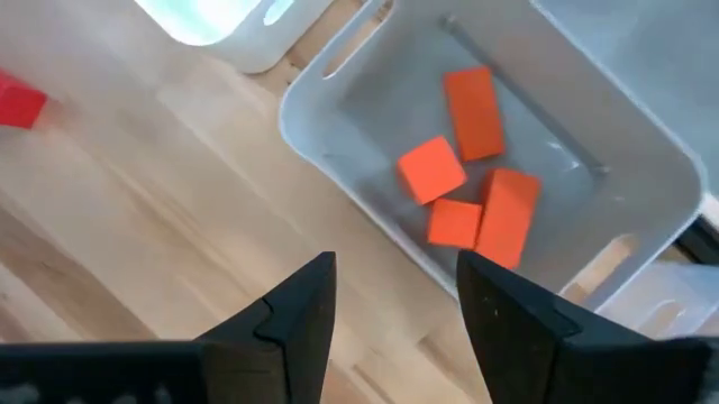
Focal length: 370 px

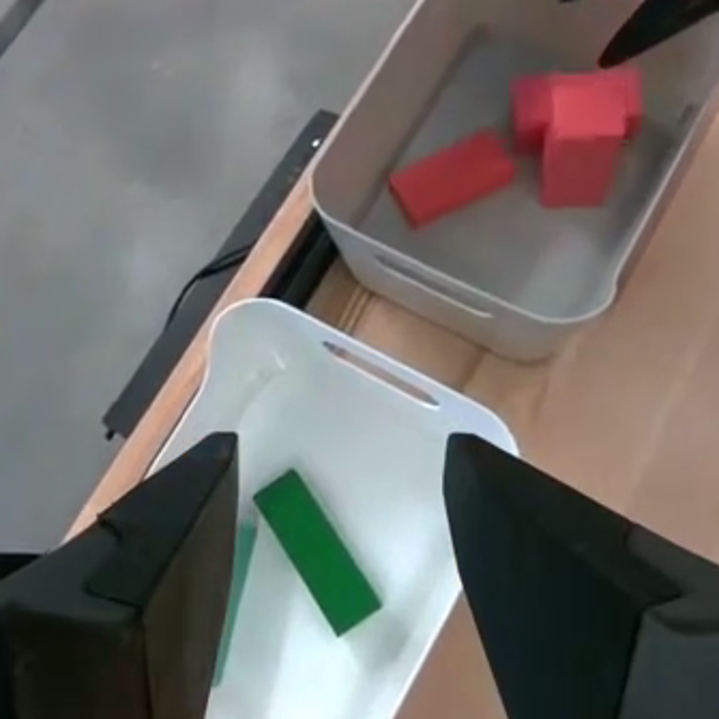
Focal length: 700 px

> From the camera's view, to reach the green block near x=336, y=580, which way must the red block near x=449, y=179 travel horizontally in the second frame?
left
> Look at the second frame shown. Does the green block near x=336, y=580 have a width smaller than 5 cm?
yes
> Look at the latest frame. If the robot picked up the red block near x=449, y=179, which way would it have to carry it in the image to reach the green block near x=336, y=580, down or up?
down
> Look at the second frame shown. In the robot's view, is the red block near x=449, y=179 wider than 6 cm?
no
